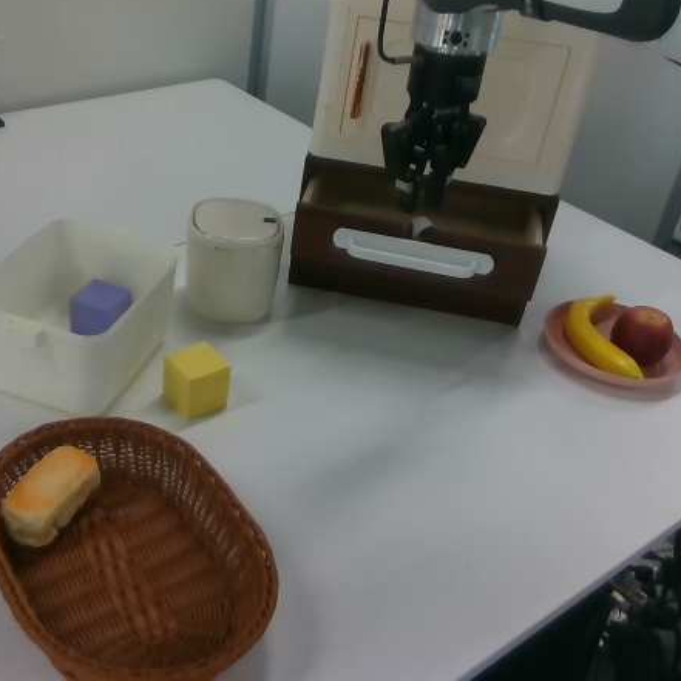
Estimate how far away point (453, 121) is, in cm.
99.2
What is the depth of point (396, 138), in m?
0.962
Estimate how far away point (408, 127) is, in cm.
97.3
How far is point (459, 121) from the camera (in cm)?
99.2
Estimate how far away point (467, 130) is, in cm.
102.9
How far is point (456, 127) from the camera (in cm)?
99.4
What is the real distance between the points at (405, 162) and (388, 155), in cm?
2.0
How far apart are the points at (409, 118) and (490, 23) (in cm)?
12.0
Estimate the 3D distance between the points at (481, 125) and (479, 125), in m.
0.002
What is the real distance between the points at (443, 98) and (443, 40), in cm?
5.8
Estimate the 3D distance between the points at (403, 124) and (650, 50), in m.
0.306
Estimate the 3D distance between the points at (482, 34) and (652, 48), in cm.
25.1
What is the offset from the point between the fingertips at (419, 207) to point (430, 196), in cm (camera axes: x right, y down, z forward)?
1.4, -1.3, 1.0
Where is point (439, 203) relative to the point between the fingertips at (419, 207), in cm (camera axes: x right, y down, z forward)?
2.2, -0.5, 0.1
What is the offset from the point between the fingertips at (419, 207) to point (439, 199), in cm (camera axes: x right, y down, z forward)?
2.2, -0.9, 0.0
